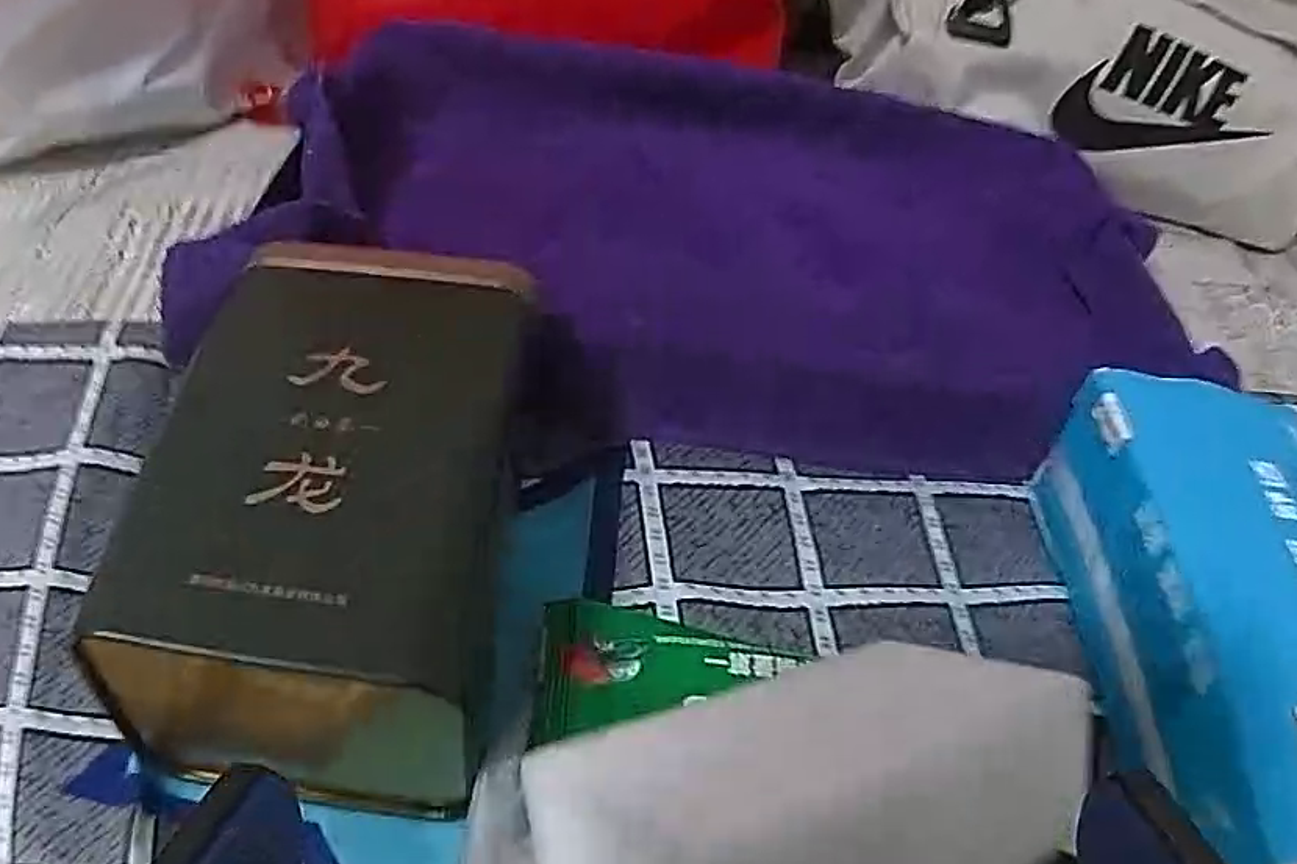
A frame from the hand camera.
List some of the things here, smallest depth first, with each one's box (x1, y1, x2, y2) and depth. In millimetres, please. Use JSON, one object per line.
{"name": "green snack packet", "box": [530, 600, 806, 745], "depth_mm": 221}
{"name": "purple cloth", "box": [163, 25, 1234, 481], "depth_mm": 350}

